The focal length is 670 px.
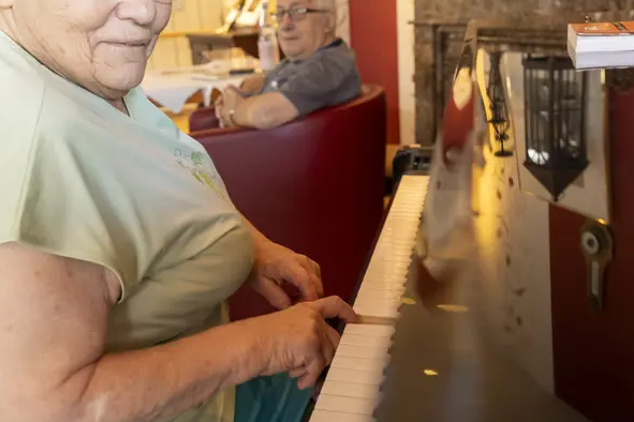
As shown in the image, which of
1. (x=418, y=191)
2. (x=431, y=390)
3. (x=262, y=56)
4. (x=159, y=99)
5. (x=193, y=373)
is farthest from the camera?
(x=262, y=56)

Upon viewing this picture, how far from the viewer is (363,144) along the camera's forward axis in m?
2.08

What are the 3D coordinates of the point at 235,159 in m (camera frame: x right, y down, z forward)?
(-0.22, -0.14, 1.83)

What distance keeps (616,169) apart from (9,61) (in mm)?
838

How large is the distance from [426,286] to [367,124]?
136 cm

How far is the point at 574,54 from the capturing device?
0.85 m

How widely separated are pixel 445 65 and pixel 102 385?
2.98 m

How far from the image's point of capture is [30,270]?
1.86 ft

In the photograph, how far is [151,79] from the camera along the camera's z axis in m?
3.43

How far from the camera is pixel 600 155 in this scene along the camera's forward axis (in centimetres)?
108

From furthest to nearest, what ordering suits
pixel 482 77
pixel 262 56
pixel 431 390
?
pixel 262 56 → pixel 482 77 → pixel 431 390

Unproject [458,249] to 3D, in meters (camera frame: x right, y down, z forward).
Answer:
(0.19, 0.05, 0.90)

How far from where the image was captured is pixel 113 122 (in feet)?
2.35

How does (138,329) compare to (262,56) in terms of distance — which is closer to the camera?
(138,329)

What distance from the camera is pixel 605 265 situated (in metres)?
0.82

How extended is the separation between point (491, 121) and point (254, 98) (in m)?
0.80

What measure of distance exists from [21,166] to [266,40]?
3.23m

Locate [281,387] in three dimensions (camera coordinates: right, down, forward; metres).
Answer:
(-0.05, 0.26, 1.00)

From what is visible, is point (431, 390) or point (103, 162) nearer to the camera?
point (431, 390)

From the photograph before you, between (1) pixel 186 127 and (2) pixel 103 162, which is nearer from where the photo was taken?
(2) pixel 103 162

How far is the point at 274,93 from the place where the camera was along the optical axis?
6.44ft

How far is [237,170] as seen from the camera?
185 cm

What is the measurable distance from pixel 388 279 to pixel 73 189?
1.26 feet
